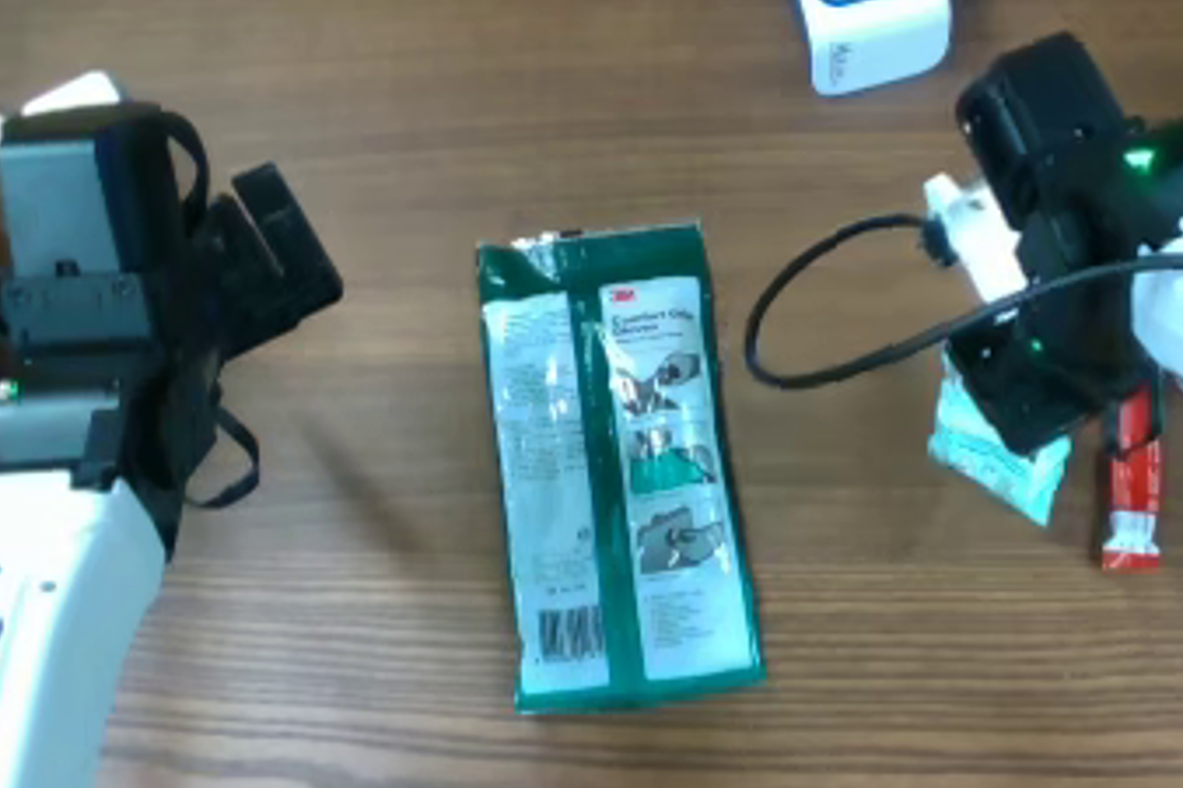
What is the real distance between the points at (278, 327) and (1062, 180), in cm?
34.7
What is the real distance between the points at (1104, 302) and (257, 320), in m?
0.36
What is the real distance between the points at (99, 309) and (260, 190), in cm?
15.9
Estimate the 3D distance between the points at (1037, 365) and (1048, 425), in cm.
3.2
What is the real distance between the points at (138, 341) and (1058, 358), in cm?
38.0
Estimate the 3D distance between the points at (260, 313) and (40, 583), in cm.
24.1
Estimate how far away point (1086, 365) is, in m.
0.69
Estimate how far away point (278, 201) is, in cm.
71.7
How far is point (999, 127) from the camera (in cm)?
67.3
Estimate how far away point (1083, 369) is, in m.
0.70
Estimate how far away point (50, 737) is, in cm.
46.7
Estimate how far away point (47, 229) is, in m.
0.56
